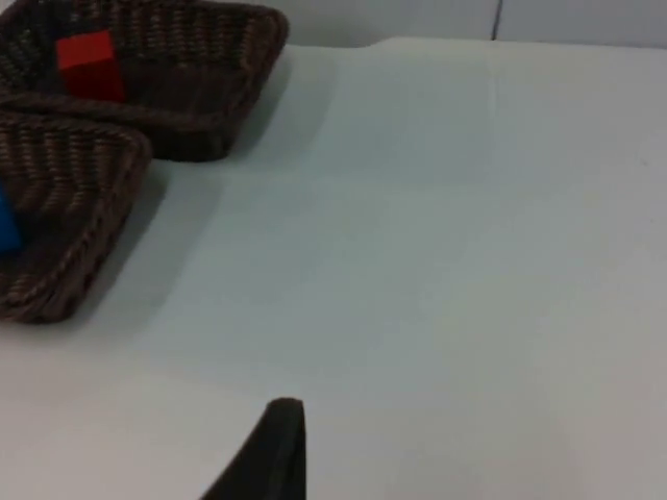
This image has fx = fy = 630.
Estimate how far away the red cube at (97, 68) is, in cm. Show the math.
Real size ~ 5.2 cm
Endpoints: (61, 76), (118, 64)
Size in pixels = sqrt((118 - 61)**2 + (76 - 64)**2) = 58 px
Depth = focal length * real size / size in pixels = 630 * 5.2 / 58 = 56.5 cm
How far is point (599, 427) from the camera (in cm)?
41.6
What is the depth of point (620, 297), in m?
0.48
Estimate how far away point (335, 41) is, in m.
0.75
